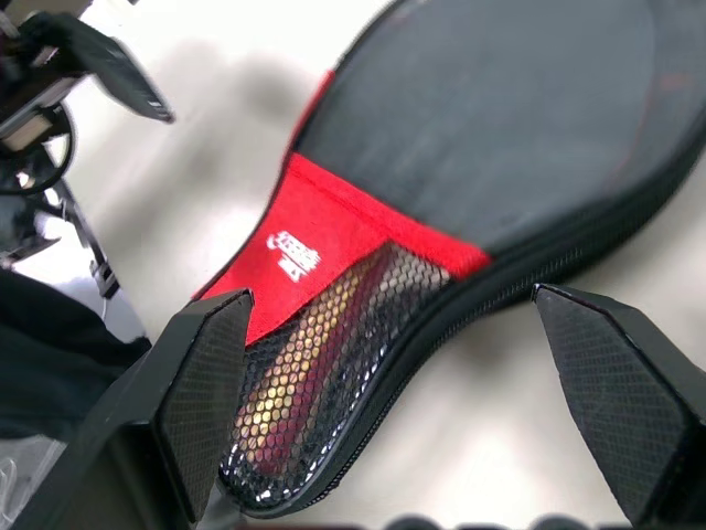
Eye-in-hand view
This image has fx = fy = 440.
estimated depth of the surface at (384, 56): 0.224 metres
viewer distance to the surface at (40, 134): 0.228 metres
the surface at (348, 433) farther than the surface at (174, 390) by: 0.077 metres
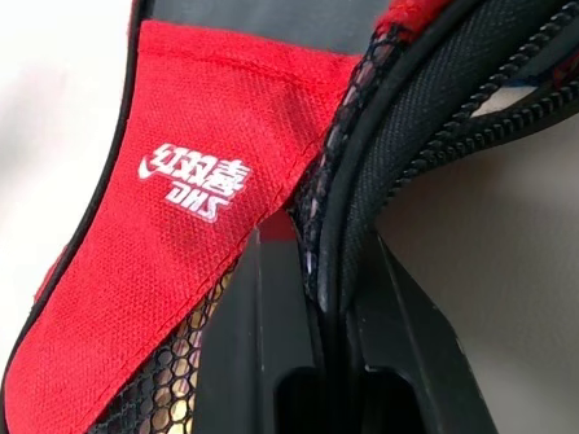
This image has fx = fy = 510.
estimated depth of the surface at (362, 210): 0.069 metres
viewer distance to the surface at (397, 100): 0.067 metres
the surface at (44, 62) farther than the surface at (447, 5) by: 0.163 metres
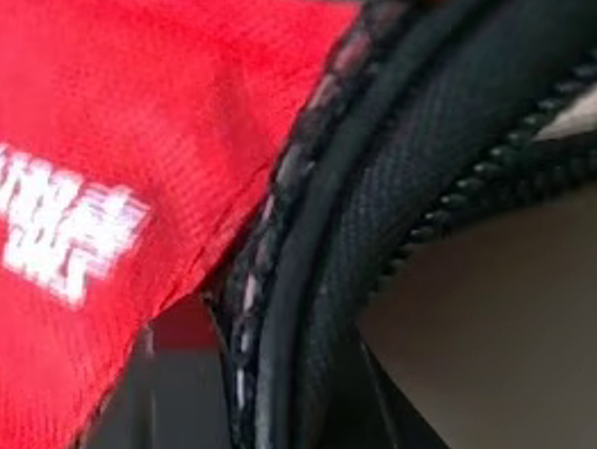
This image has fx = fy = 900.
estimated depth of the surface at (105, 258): 0.120 metres
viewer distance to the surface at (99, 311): 0.115 metres
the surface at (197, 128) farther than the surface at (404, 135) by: 0.049 metres
